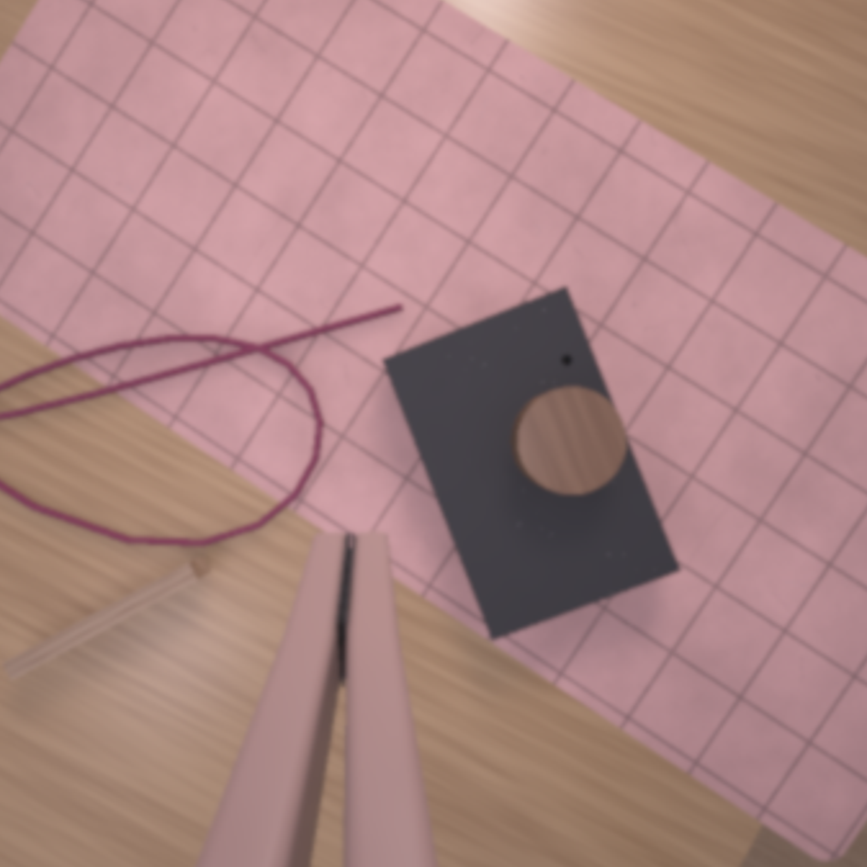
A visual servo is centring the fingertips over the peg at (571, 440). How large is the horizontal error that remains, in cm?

8

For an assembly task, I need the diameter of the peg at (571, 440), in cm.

4

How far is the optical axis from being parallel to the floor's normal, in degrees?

2

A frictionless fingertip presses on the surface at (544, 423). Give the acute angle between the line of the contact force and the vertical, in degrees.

0

